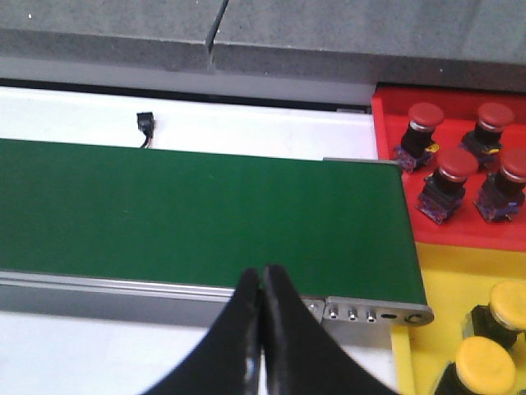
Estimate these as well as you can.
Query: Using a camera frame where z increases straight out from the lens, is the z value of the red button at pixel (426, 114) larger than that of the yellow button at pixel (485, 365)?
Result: yes
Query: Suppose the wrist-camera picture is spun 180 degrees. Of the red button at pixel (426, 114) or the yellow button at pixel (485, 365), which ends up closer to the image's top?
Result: the yellow button
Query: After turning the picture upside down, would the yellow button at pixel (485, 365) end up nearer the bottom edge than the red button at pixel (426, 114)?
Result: no
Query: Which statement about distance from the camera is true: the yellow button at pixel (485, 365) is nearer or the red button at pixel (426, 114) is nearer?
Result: the yellow button is nearer
